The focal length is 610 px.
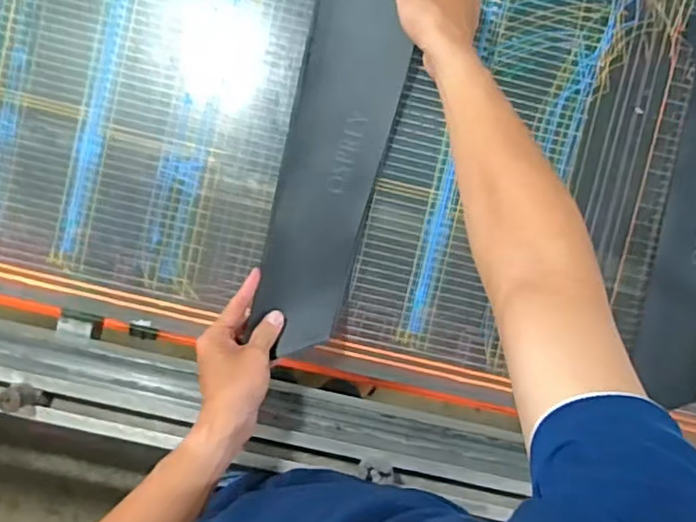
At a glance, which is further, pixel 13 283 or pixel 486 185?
pixel 13 283

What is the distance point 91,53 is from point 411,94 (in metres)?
0.356

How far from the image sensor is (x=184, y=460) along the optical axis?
1.753 ft

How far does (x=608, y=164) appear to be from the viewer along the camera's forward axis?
684mm

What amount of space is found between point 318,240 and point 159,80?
252 mm

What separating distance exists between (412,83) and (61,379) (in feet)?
1.675

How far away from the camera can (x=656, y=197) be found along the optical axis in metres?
0.689

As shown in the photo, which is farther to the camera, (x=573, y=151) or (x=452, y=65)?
(x=573, y=151)

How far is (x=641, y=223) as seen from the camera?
0.693 m

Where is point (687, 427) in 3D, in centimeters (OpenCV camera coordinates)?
(39.2, 19.2, 68.7)

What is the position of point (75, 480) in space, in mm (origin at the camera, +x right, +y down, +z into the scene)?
(-678, 547, 1522)

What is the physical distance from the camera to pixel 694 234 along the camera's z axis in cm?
68.4

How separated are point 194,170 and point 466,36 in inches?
12.89

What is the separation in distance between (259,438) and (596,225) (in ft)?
1.477

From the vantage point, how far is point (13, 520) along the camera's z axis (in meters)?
1.517

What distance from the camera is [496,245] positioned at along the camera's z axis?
468 millimetres

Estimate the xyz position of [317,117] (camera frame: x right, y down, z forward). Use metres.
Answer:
(-0.033, -0.159, 0.674)

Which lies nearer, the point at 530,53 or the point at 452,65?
the point at 452,65

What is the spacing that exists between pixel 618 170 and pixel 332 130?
1.073 feet

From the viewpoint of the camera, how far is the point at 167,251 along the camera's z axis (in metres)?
0.692

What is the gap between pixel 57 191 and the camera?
69.8 centimetres
